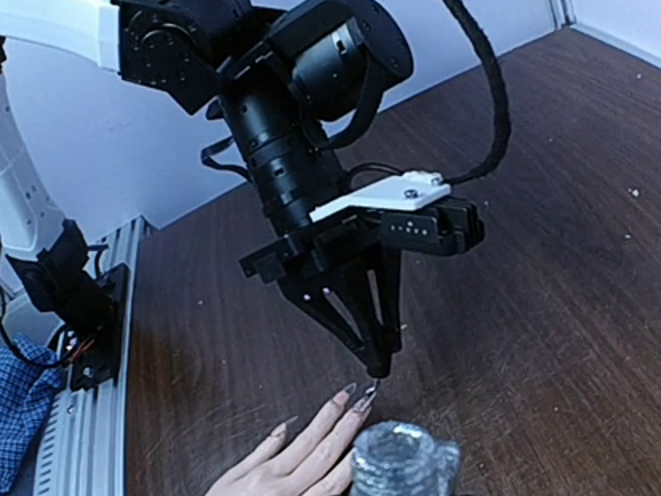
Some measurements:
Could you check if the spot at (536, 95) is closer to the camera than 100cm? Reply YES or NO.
YES
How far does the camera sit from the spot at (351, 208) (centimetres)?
I'd say 30.4cm.
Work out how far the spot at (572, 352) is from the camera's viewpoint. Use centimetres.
The depth is 35.3cm.
